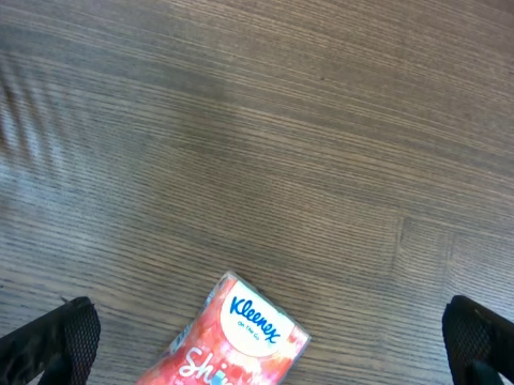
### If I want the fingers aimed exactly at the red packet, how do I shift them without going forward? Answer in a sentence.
I'd say 0.5 inches left and 2.4 inches down.

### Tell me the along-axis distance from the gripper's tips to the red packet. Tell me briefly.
Looks like 1.6 inches.

